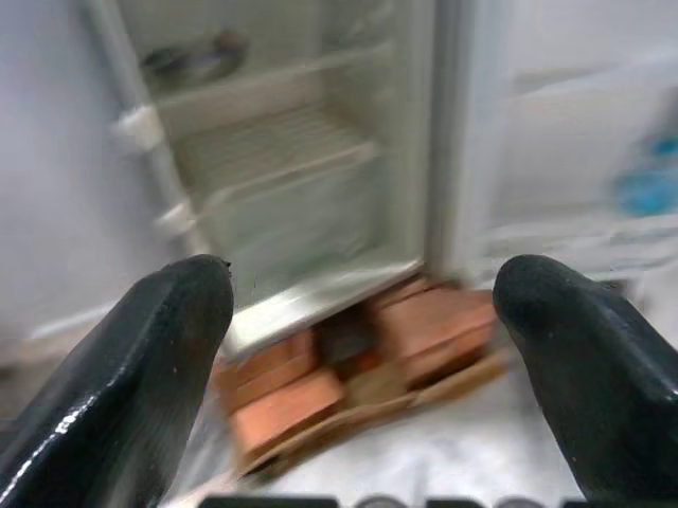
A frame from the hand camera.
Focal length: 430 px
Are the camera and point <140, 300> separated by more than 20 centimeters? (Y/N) N
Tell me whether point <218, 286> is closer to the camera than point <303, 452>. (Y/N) Y
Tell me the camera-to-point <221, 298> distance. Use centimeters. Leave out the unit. 9.6
